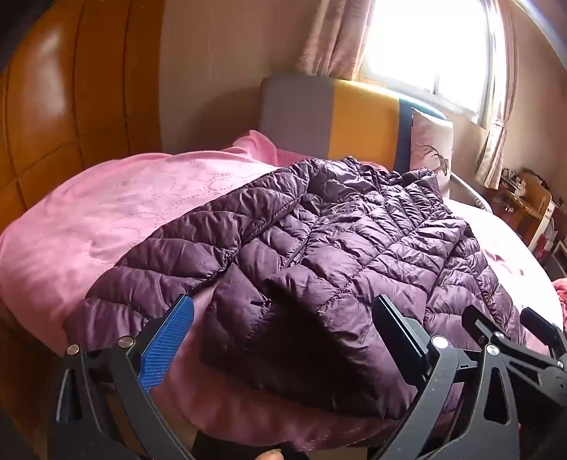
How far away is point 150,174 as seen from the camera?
0.511 meters

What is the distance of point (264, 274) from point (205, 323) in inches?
3.17

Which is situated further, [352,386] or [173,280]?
[173,280]

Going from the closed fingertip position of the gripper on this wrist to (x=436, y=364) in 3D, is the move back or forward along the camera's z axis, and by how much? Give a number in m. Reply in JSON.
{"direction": "back", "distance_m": 0.078}

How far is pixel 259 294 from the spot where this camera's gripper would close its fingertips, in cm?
8.3

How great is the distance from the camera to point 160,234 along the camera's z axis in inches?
10.93

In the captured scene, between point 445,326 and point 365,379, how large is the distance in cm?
12.9

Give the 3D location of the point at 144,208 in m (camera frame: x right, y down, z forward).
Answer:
(-0.289, -0.059, 0.388)

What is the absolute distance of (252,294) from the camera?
20.6 cm

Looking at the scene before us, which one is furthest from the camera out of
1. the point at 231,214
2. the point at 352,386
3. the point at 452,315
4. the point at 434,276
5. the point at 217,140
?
the point at 217,140

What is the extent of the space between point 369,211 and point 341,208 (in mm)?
55

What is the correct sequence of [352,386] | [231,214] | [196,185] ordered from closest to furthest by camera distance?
[352,386], [231,214], [196,185]

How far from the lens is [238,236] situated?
11.49 inches

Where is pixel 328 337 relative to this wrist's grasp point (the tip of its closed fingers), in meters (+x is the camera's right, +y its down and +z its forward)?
(0.033, 0.038, 0.014)

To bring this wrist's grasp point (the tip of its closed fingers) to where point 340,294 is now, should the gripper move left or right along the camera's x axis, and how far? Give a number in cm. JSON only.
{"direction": "right", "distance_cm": 4.7}

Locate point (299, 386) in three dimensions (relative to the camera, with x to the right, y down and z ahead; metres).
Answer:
(0.013, 0.117, 0.141)

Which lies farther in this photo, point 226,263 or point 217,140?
point 217,140

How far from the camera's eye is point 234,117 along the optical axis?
49.76 inches

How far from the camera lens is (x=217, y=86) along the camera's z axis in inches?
45.11

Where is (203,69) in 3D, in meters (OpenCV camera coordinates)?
(-0.530, -1.106, 1.068)

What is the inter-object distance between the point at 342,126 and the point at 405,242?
3.088 feet

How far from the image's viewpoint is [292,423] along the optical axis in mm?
131

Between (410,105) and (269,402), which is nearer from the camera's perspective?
(269,402)

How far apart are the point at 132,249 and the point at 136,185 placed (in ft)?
1.032

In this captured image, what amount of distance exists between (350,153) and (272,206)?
0.920 m

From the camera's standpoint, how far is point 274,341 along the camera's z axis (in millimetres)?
165

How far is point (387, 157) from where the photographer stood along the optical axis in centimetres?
106.0
